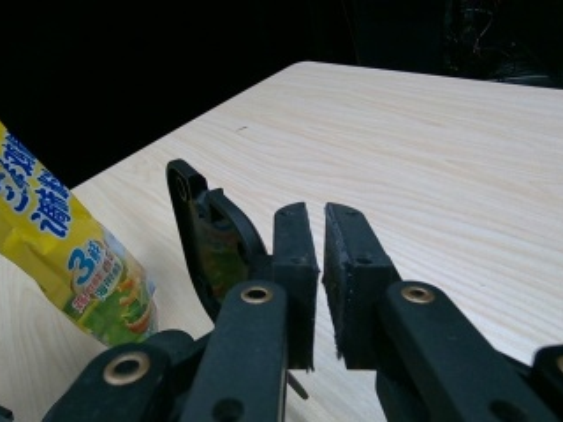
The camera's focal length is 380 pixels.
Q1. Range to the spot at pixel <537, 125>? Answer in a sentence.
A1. In camera coordinates, the spot at pixel <537, 125> has a depth of 368mm.

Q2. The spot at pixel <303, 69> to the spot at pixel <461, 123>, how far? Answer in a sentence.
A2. Between the spot at pixel <303, 69> and the spot at pixel <461, 123>, the distance is 320mm.

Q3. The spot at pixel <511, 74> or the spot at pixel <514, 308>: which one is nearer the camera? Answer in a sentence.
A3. Of the spot at pixel <514, 308> and the spot at pixel <511, 74>, the one nearer the lens is the spot at pixel <514, 308>.

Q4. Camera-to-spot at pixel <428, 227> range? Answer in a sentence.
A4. The spot at pixel <428, 227> has a depth from the camera of 302mm.

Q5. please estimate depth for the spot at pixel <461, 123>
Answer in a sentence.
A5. The camera sees the spot at pixel <461, 123> at a depth of 403mm.

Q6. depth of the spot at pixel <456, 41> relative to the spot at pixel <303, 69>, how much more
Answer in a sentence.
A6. The range offset of the spot at pixel <456, 41> beyond the spot at pixel <303, 69> is 901mm.

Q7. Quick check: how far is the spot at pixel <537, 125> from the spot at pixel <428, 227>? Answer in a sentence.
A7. Taking depth into account, the spot at pixel <537, 125> and the spot at pixel <428, 227> are 177mm apart.

